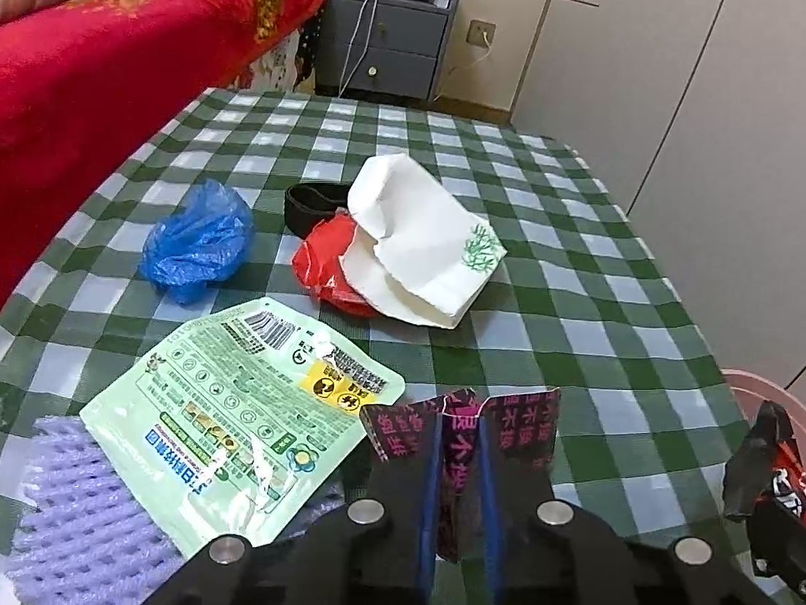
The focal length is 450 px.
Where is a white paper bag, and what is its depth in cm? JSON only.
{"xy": [426, 246], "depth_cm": 23.2}
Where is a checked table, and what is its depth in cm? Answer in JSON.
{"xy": [535, 312], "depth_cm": 28.3}
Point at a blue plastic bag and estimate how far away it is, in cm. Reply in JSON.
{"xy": [199, 242], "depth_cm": 21.1}
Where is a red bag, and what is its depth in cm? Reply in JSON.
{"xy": [323, 268], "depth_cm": 22.2}
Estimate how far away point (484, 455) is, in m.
0.101
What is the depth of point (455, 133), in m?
0.490
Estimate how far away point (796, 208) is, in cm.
40.0
